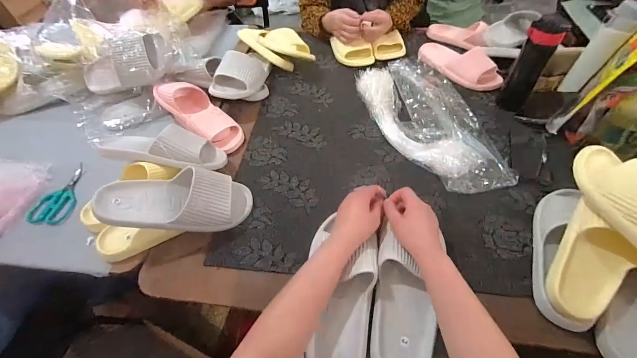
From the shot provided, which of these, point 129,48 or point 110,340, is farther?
point 110,340

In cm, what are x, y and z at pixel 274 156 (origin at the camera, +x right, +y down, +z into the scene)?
(-10.2, -5.2, 71.7)

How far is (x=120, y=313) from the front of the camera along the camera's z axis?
110.3 cm

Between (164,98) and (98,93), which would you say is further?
(98,93)

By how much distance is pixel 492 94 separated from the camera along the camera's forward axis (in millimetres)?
804

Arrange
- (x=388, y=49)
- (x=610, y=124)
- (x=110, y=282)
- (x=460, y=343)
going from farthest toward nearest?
(x=110, y=282), (x=388, y=49), (x=610, y=124), (x=460, y=343)

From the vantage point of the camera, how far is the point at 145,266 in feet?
1.790

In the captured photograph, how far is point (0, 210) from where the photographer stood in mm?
635

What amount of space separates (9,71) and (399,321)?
1.115m

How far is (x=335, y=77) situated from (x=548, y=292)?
2.301ft

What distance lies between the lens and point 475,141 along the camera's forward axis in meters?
0.713

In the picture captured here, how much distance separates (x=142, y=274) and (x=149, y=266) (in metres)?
0.015

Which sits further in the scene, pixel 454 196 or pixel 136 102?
pixel 136 102

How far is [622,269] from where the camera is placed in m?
0.456

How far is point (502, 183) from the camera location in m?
0.637

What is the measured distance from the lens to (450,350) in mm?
415

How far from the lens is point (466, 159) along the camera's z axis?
0.638 m

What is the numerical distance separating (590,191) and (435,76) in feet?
1.669

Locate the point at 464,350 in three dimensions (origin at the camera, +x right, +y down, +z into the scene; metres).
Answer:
(0.188, 0.220, 0.394)

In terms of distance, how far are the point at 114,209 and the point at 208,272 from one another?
0.194 metres

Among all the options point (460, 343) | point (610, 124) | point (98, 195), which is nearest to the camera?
point (460, 343)

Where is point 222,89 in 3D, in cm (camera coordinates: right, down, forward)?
(-24.4, -22.9, 78.1)

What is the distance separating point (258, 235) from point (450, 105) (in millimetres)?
585
